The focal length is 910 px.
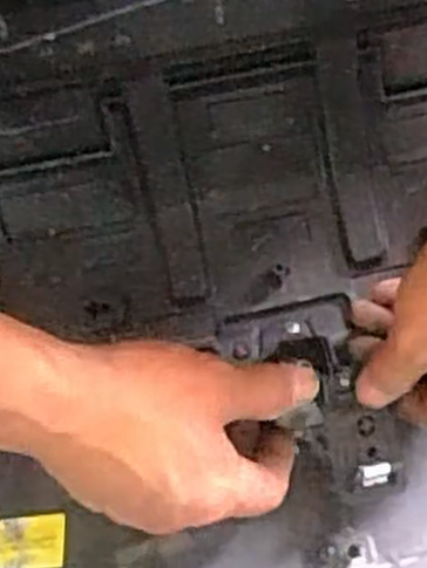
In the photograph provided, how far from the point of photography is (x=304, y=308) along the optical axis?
494 mm

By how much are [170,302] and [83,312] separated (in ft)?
0.16

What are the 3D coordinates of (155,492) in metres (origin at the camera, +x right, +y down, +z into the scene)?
(-0.023, 0.084, 0.384)

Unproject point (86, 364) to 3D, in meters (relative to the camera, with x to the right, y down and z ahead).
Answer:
(-0.048, 0.031, 0.364)

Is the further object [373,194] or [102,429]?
[373,194]

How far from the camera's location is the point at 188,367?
0.39m

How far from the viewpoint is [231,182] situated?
19.49 inches

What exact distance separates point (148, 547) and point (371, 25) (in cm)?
28.6

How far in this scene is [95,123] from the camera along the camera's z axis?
476 millimetres

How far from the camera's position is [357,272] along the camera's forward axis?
0.49 m

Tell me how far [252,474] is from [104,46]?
0.22 m

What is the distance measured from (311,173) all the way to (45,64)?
0.496 feet

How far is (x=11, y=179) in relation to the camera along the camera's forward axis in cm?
48.9

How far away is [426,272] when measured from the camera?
38.5 cm

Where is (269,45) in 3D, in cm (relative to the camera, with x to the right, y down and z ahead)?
(2.9, -12.4, 46.3)

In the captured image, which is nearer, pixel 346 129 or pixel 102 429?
pixel 102 429

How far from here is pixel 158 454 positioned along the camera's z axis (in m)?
0.38

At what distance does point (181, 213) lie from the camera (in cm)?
49.7

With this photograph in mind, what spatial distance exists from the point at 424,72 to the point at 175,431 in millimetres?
232

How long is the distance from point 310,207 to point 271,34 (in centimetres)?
9.8
